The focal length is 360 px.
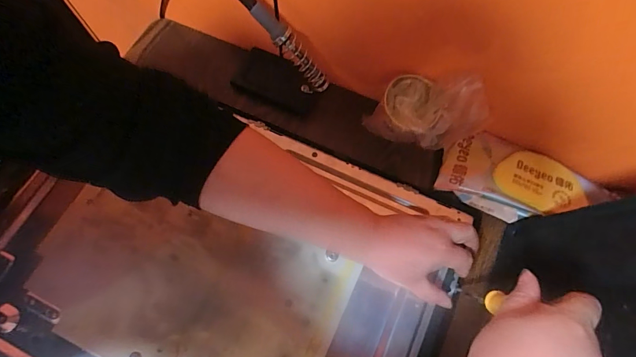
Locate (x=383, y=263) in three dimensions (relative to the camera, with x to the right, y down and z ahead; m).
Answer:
(0.065, 0.084, 0.361)

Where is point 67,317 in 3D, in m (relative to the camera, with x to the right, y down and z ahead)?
(-0.268, 0.149, 0.390)

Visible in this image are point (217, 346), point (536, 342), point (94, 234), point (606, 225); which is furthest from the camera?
point (94, 234)

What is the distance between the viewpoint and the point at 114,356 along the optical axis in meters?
0.376

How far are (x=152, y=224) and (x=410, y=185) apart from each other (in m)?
0.313

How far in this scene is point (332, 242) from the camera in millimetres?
349

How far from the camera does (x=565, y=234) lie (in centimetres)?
36.0

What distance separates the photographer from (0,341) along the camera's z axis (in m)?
0.375

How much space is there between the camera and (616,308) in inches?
11.34

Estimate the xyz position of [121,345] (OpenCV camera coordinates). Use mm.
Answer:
(-206, 175, 381)

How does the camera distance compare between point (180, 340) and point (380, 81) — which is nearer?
point (180, 340)

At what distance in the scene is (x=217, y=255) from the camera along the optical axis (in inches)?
16.38

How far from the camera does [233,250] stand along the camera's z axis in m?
0.417

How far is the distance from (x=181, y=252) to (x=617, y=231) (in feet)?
1.409

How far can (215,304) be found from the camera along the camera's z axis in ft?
1.294

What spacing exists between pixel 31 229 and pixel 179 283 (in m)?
0.191

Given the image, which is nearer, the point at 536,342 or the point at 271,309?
the point at 536,342

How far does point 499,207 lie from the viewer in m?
0.442

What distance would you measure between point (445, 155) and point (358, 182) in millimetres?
115

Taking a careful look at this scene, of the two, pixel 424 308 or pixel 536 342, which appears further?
pixel 424 308

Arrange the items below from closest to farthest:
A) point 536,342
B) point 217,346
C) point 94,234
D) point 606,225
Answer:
1. point 536,342
2. point 606,225
3. point 217,346
4. point 94,234

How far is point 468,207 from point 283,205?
249 millimetres

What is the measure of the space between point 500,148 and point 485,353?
294 millimetres
